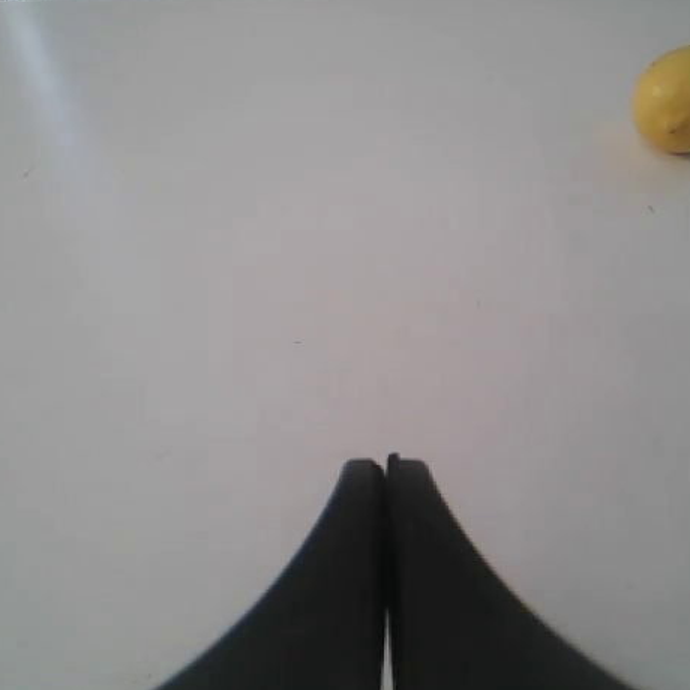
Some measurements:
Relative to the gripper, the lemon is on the right.
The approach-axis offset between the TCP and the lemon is 11.3 in.
